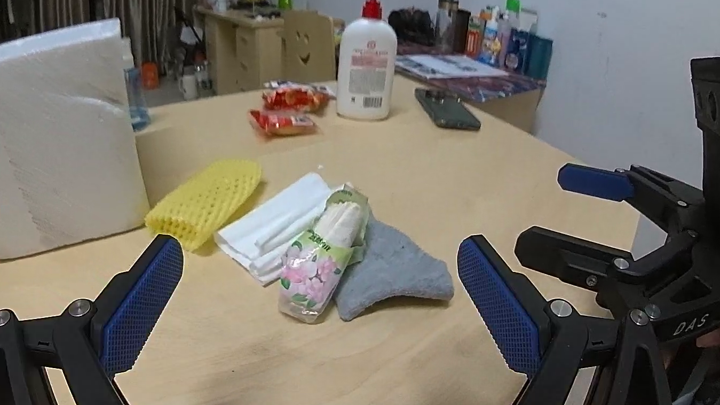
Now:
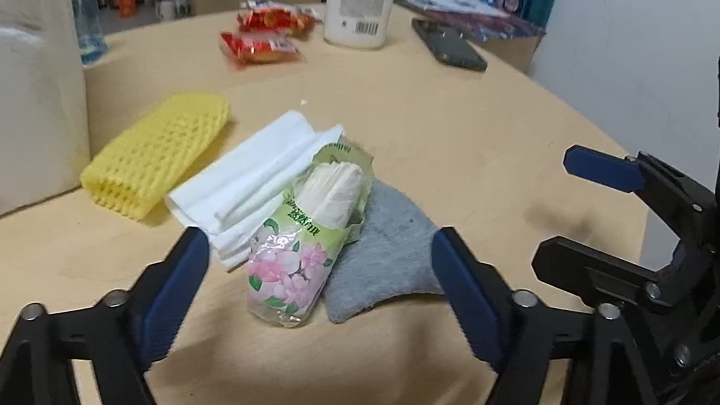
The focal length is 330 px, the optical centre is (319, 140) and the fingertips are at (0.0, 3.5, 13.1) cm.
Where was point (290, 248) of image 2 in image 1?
[310, 259]
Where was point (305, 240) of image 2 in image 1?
[321, 254]
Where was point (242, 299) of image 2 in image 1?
[275, 304]
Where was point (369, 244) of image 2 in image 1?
[369, 264]
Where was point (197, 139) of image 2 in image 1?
[238, 193]
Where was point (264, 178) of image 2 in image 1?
[291, 220]
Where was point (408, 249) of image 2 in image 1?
[400, 266]
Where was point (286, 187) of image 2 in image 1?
[307, 225]
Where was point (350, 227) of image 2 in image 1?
[354, 248]
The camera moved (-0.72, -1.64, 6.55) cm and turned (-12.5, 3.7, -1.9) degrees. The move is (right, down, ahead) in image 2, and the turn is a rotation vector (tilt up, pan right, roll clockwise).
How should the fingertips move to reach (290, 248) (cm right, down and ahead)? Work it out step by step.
Match in image 1: (310, 259)
Lens distortion: small
With the camera's turn undone = (310, 259) rotated by (12.5, -3.7, 1.9) degrees = (287, 182)
Parallax in y = 182 - 248 = -66 px
Pixels from centre = 182 - 140 = 42 px
Depth = (focal length × move down - pixels from centre × move ahead) / parallax = (330 × (-1.64) - 42 × 6.55) / (-66) = (-541.2 - 275.1) / (-66) = -816.3 / (-66) = 12.4 cm
Right of the camera = (x - centre x) × depth / focal length = (290 - 319) × 12.4 / 330 = -1.1 cm
Down from the camera = (y - centre y) × depth / focal length = (248 - 140) × 12.4 / 330 = 4.1 cm
Offset = (right, down, depth) - fingertips = (-1.1, 4.1, 12.4) - (0.0, 3.5, 13.1) = (-1.1, 0.6, -0.7) cm
Would closing now pinch that exact spot? yes
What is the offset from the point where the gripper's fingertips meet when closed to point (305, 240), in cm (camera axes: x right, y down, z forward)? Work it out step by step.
Match in image 1: (321, 254)
Lens distortion: small
With the camera's turn undone = (321, 254) rotated by (12.5, -3.7, 1.9) degrees = (298, 178)
Parallax in y = 178 - 240 = -62 px
Pixels from centre = 178 - 140 = 38 px
Depth = (focal length × move down - pixels from centre × move ahead) / parallax = (330 × (-1.64) - 38 × 6.55) / (-62) = (-541.2 - 248.9) / (-62) = -790.1 / (-62) = 12.7 cm
Right of the camera ≈ -0.6 cm
Down from the camera ≈ 4.0 cm
Offset = (right, down, depth) - fingertips = (-0.6, 4.0, 12.7) - (0.0, 3.5, 13.1) = (-0.6, 0.5, -0.4) cm
Would closing now pinch that exact spot? yes
